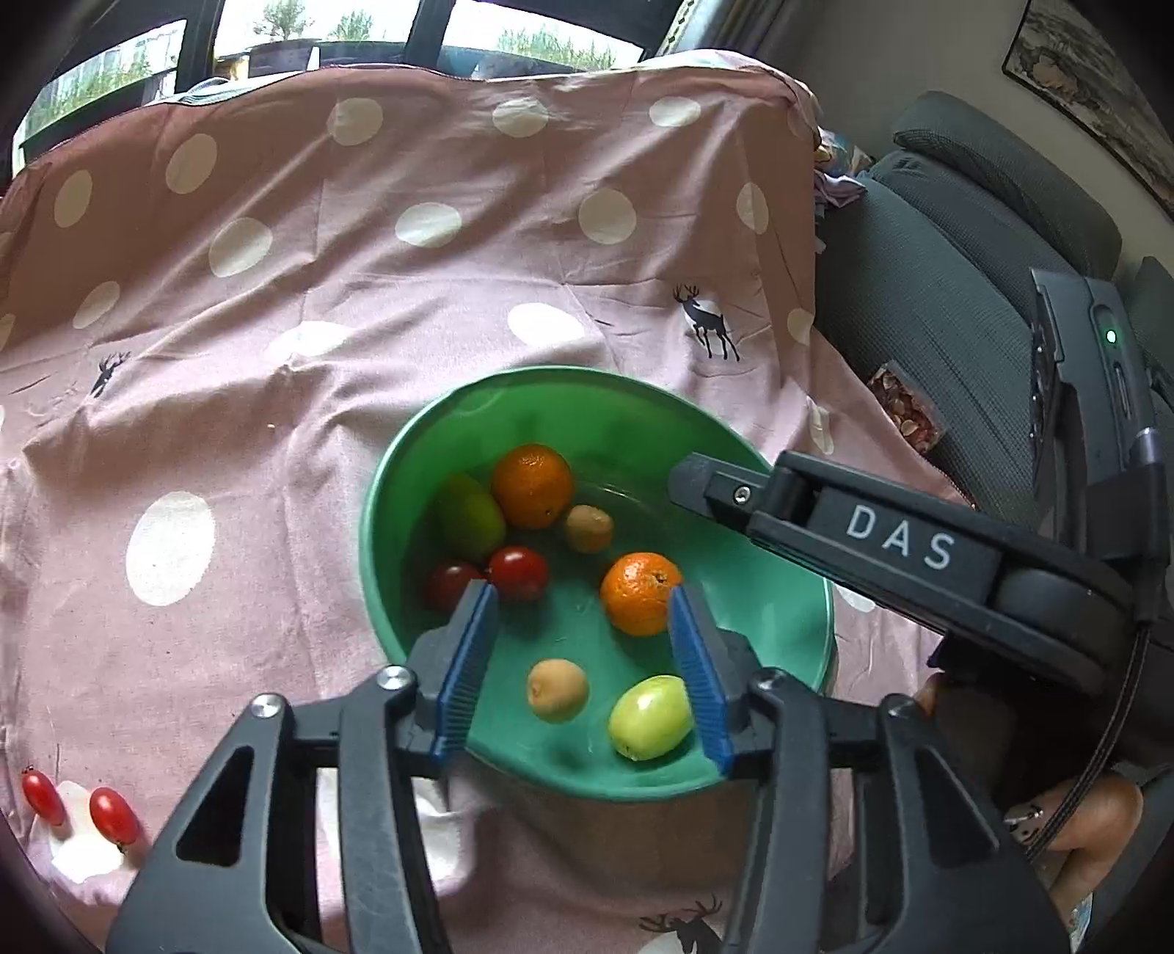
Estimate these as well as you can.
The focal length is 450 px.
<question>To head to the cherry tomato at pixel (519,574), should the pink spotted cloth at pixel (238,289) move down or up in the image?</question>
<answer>down</answer>
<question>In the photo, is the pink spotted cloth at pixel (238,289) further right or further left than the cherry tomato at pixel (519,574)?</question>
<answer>left</answer>
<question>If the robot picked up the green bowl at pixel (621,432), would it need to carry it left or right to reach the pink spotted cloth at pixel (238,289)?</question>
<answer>left</answer>
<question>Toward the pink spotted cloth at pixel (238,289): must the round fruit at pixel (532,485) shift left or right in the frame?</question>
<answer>left</answer>
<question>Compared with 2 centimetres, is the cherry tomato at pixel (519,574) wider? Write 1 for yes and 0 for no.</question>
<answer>1</answer>
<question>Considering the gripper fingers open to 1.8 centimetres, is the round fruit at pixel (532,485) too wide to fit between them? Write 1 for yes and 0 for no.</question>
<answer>1</answer>
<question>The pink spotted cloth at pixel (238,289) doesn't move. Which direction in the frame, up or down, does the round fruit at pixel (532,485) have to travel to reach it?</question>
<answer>up</answer>
